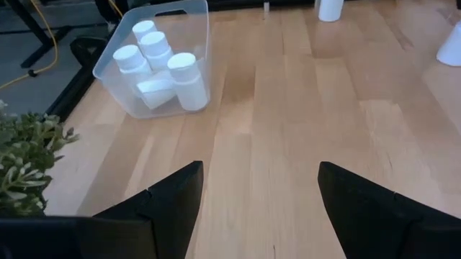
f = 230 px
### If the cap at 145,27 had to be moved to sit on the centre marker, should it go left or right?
Right.

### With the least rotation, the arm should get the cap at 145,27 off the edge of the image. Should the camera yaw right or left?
Right.

